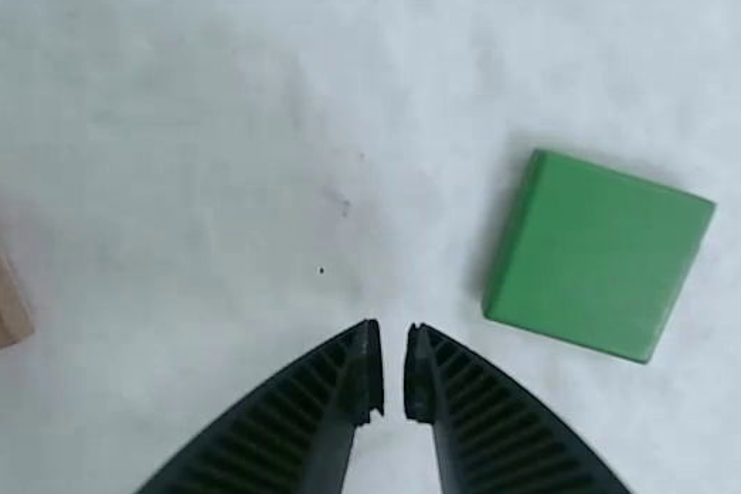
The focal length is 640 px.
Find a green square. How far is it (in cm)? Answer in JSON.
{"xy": [600, 254], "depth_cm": 12.6}
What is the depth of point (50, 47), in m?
0.126
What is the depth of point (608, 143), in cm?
12.8
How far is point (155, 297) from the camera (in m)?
0.138
